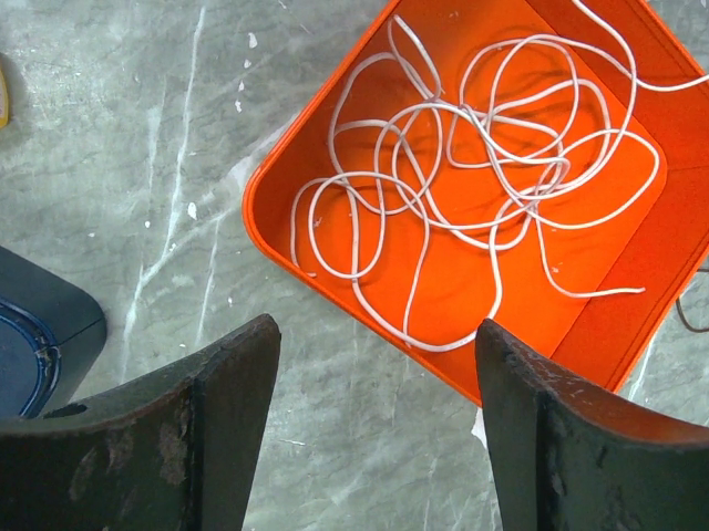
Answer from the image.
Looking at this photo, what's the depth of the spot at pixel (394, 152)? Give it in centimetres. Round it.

24 centimetres.

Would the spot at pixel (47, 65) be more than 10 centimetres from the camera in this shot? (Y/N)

Y.

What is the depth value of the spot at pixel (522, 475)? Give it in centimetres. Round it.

9 centimetres.

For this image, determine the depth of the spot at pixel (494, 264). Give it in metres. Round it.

0.25 metres.

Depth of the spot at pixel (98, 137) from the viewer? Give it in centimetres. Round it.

22 centimetres.

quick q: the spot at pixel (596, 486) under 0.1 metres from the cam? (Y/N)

Y.

